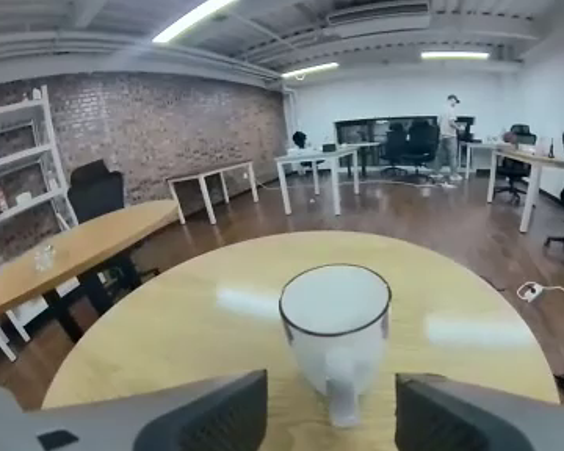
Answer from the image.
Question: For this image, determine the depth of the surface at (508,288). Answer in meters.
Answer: 1.00 meters

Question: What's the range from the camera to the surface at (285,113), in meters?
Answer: 6.43 meters

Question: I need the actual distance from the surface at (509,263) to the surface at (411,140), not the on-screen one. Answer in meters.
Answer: 3.63 meters

